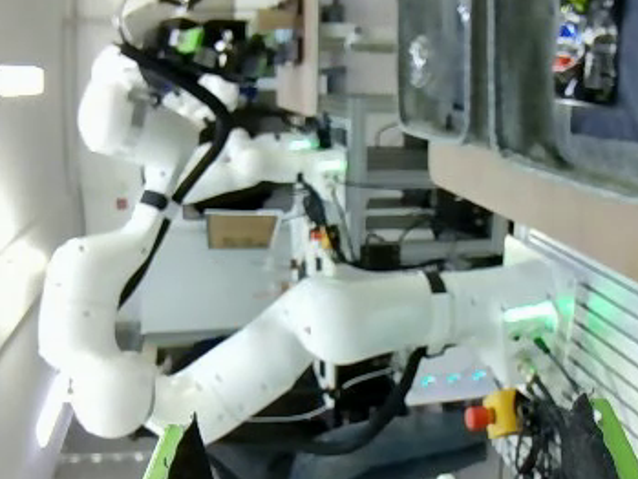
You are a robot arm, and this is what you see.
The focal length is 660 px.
camera depth of the spot at (61, 196): 447 cm
measured depth of the spot at (77, 198): 499 cm
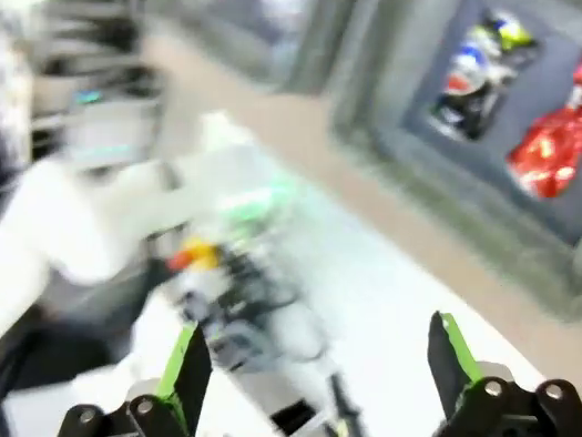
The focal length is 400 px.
camera depth of the spot at (152, 433): 8 cm
measured depth of the spot at (344, 213): 65 cm
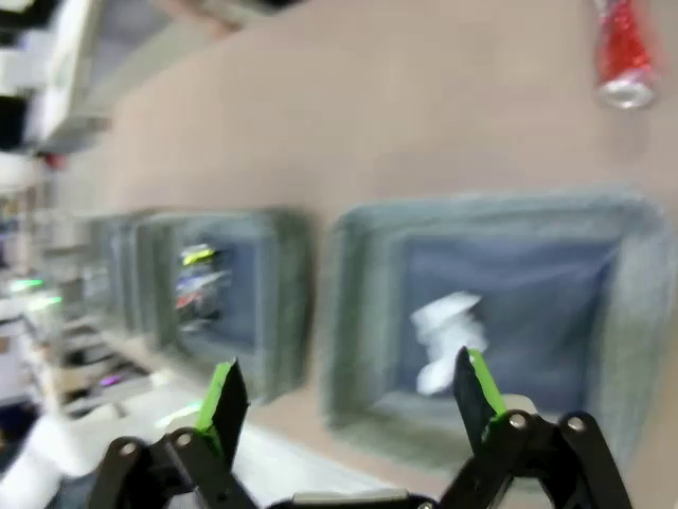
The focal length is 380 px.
camera depth of the spot at (63, 334): 190 cm
measured depth of the spot at (335, 402): 37 cm
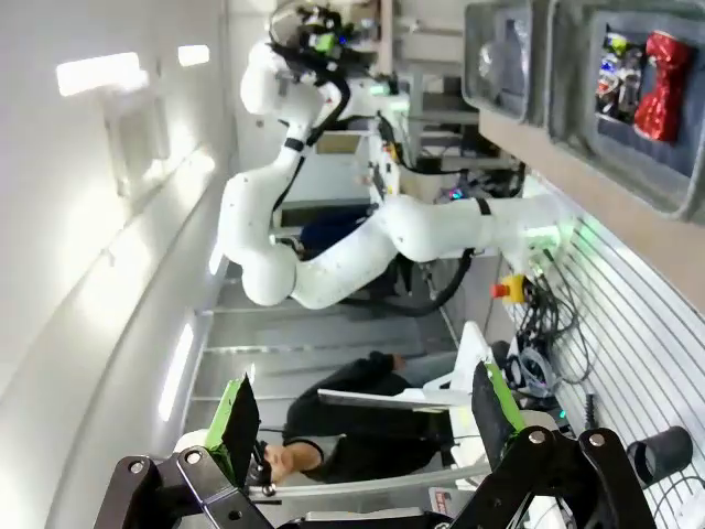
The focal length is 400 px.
camera depth of the spot at (627, 50): 34 cm
measured depth of the spot at (128, 32): 214 cm
